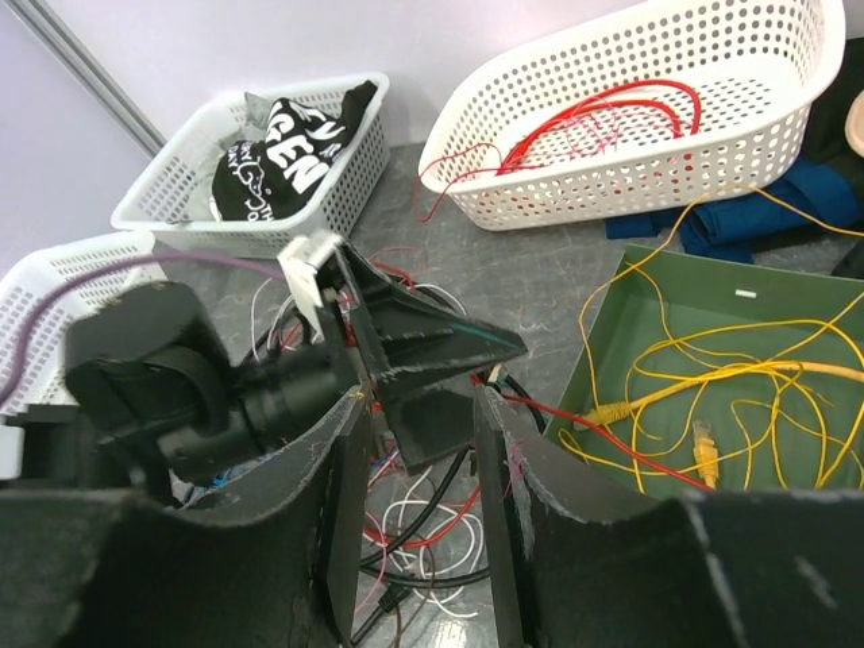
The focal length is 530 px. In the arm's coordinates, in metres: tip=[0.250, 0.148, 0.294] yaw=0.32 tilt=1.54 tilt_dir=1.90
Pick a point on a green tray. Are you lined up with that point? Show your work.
Green tray: at (704, 296)
Going straight down, the gripper lands at: (573, 594)
Error right in the image ~ 0.144 m
Error up in the image ~ 0.202 m
Image right, in the arm's axes = (cos(yaw), sin(yaw)) = (cos(0.32), sin(0.32)) = (0.949, 0.315)
Image up, in the arm's axes = (-sin(yaw), cos(yaw)) = (-0.315, 0.949)
Move = error right * image right + error up * image up = 0.144 * (0.949, 0.315) + 0.202 * (-0.315, 0.949) = (0.073, 0.237) m
Target = tip + move = (0.250, 0.148) + (0.073, 0.237) = (0.323, 0.385) m
Distance to move = sqrt(0.073**2 + 0.237**2) = 0.248 m
Lined up (within 0.02 m)? 0.248 >= 0.02, so no
